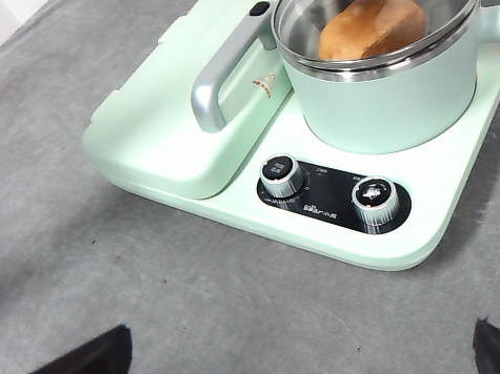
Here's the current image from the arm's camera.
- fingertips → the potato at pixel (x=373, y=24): 29.9 centimetres
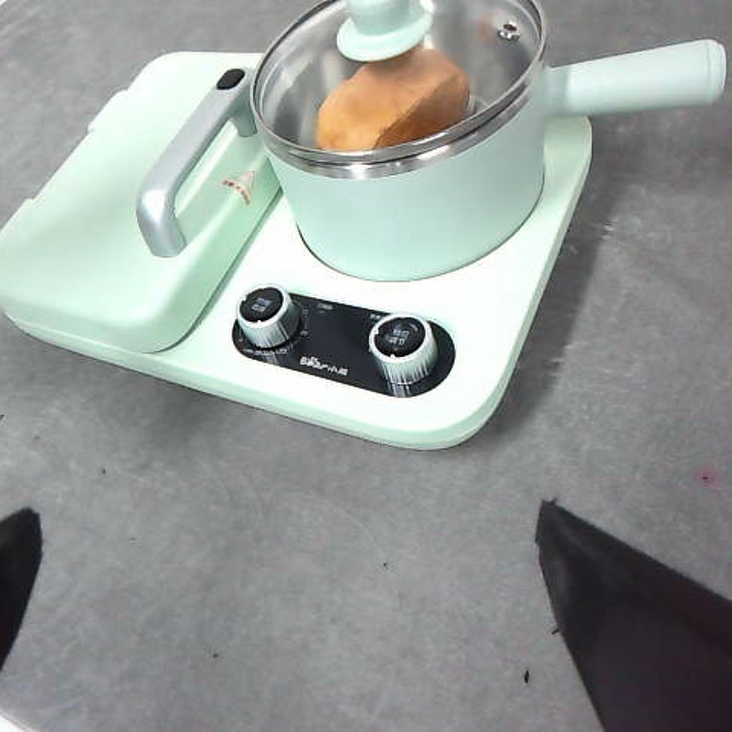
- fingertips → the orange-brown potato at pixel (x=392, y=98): 29.7 centimetres
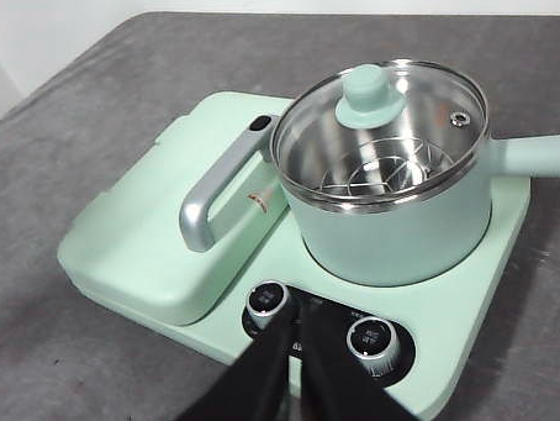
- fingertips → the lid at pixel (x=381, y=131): 27.9 centimetres
